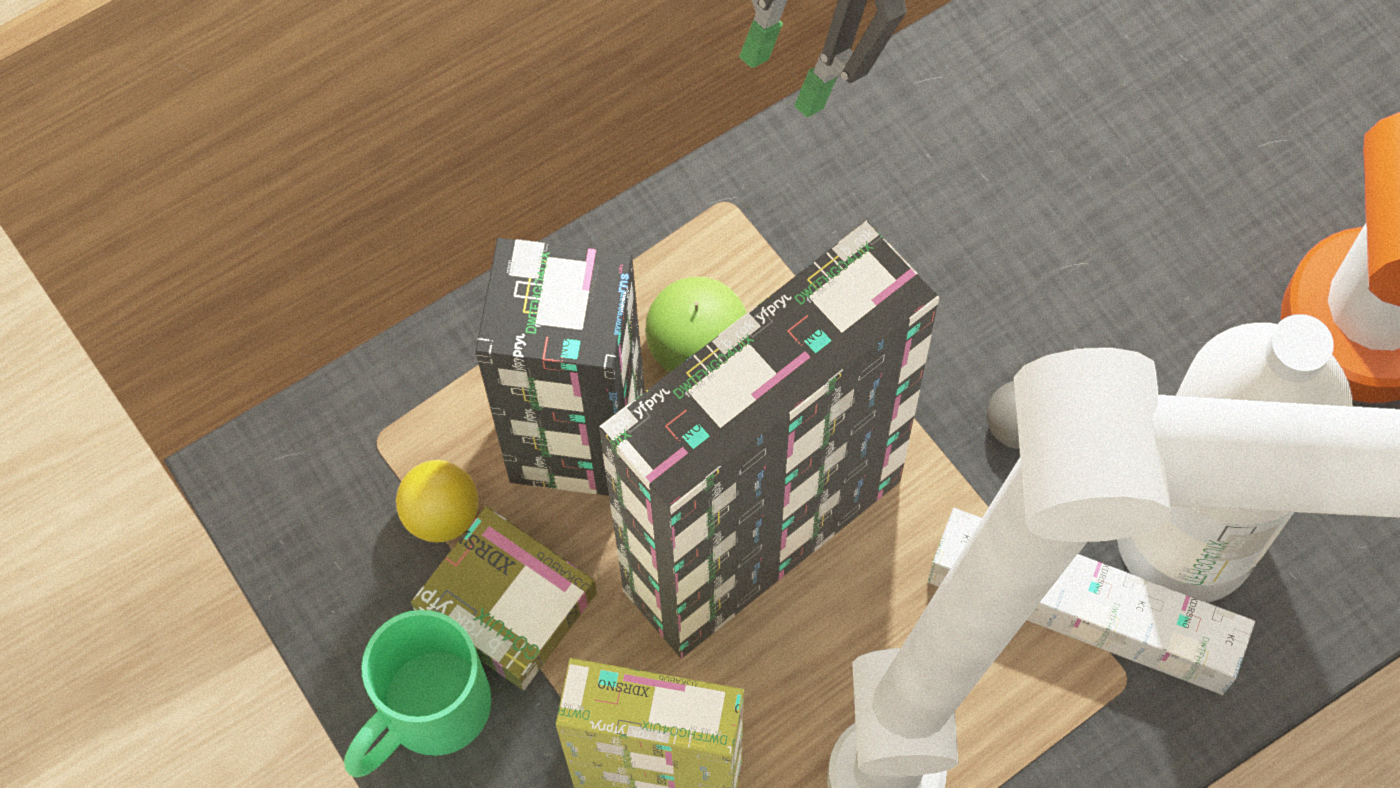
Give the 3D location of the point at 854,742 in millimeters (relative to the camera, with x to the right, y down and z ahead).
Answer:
(90, 204, 1367)

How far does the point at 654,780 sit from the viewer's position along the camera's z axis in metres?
1.311

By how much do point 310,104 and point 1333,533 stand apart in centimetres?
70.9

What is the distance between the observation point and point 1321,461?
850mm

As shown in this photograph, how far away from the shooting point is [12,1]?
2.609 m

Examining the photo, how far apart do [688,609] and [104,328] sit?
1.710ft

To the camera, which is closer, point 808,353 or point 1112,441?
point 1112,441

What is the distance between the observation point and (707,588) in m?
1.330

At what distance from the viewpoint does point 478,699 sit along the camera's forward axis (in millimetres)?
1362

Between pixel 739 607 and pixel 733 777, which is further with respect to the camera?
pixel 739 607

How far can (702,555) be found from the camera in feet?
4.153

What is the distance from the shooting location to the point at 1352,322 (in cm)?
144.1

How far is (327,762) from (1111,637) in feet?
3.629

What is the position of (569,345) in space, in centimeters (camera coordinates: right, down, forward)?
(-7.1, -2.6, 126.4)

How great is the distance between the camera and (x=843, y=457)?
1314mm

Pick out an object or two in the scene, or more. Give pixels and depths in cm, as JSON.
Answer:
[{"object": "box", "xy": [1127, 616], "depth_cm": 138.6}, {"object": "ball", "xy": [437, 501], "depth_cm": 140.9}]

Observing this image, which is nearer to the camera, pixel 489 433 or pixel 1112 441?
pixel 1112 441

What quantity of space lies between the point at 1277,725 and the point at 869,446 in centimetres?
31.0
